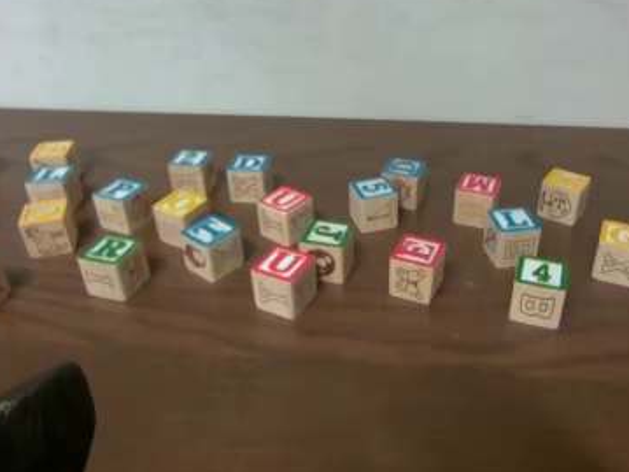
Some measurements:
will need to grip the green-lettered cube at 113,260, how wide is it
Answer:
3.9 centimetres
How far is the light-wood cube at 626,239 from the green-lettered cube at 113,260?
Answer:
33.2 centimetres
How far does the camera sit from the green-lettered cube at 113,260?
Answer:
35.7 centimetres
